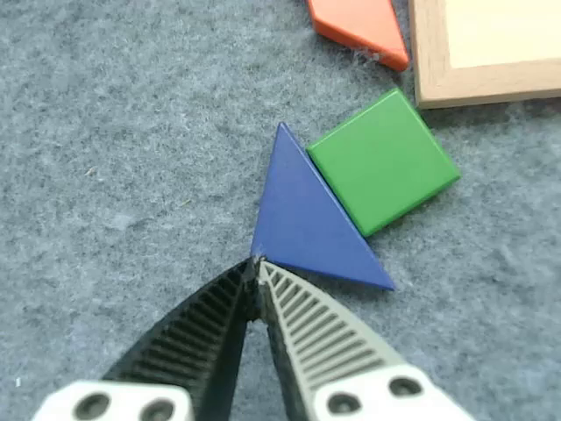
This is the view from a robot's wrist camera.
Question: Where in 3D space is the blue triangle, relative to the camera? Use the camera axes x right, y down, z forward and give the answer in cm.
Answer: (0.8, 0.7, 12.6)

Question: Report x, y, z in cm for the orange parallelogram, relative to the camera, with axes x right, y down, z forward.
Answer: (2.6, -6.0, 12.8)

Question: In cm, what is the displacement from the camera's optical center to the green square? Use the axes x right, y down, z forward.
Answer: (3.2, -1.5, 12.4)

